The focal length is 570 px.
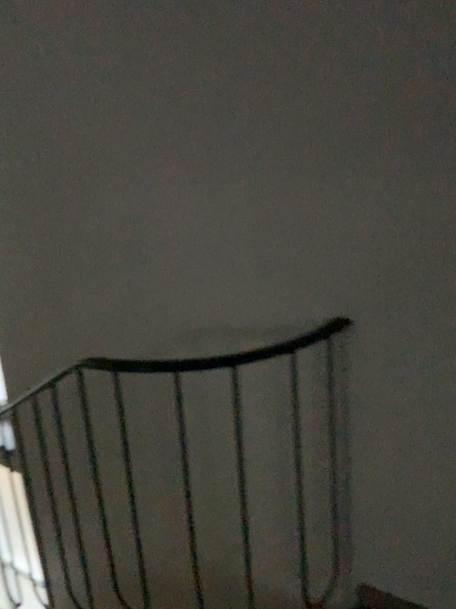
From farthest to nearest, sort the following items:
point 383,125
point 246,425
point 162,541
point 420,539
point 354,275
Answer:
point 162,541
point 246,425
point 420,539
point 354,275
point 383,125

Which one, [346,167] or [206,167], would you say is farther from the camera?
[206,167]

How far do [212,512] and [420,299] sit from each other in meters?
1.13

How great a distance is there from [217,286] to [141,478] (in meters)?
0.88

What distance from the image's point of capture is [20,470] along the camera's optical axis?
2069 mm

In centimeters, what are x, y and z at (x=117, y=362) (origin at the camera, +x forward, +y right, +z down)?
(208, -41, 21)

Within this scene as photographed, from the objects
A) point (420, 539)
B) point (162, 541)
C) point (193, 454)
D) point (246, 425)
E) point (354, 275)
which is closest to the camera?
point (354, 275)

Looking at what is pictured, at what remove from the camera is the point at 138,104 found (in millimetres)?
1707

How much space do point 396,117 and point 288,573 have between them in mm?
1490

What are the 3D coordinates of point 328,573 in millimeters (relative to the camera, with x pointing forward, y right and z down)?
(1823, 316, 850)

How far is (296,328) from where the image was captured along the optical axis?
1.63 metres

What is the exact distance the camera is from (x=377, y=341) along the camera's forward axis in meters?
1.49

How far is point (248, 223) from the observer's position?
5.28 ft

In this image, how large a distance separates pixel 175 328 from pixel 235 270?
0.34m

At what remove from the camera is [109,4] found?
5.43ft

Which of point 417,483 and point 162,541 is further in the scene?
point 162,541

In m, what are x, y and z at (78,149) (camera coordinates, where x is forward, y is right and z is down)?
(1.91, -0.51, -0.53)

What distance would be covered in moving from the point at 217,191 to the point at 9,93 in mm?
971

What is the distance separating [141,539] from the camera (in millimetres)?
2242

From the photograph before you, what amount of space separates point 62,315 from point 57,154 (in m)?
0.63

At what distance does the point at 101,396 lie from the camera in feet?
7.28

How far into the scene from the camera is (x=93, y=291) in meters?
2.09

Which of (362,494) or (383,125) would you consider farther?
(362,494)
